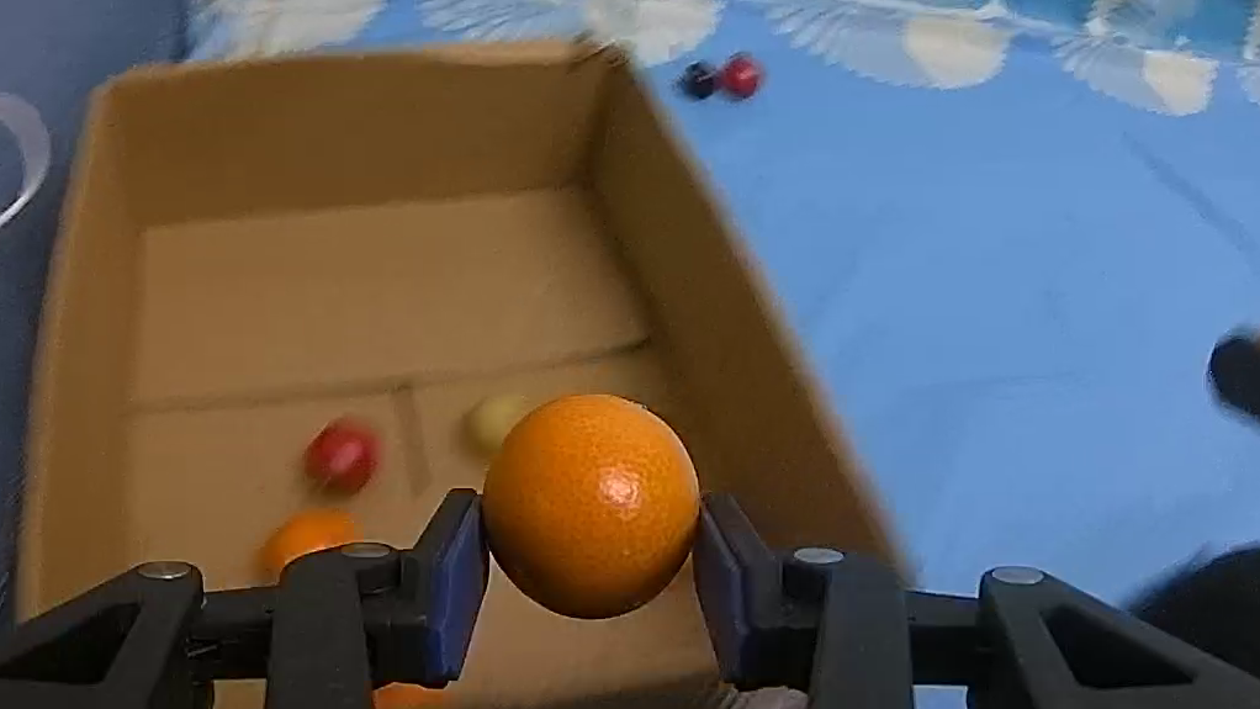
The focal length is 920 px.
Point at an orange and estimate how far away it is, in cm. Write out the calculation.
Position in the image: (589, 504)
Opposite edges: (578, 392), (595, 620)
Size in the image = sqrt((595 - 578)**2 + (620 - 392)**2) = 229 px
Real size ~ 3.6 cm
Depth = focal length * real size / size in the image = 920 * 3.6 / 229 = 14.5 cm
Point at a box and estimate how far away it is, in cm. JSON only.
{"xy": [363, 137], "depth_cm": 49.1}
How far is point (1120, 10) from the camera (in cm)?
88.8
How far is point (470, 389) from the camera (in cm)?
44.4
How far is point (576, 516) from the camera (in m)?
0.132
